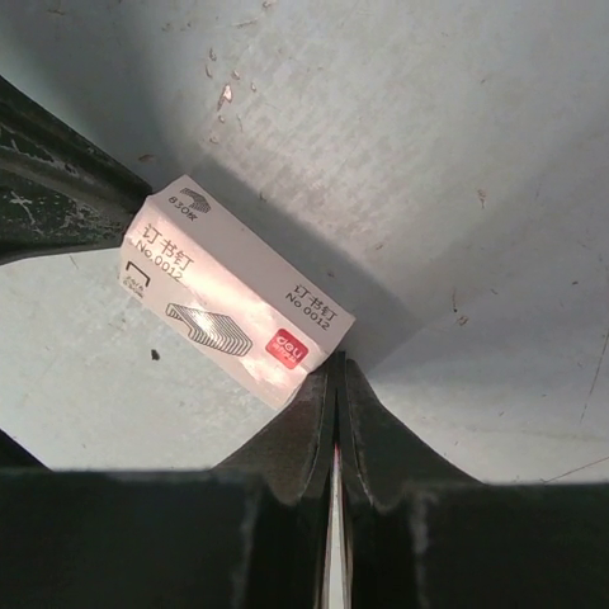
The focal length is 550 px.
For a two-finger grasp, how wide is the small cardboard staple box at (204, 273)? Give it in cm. about 3.0 cm
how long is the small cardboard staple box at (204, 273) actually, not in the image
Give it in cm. about 5.3 cm
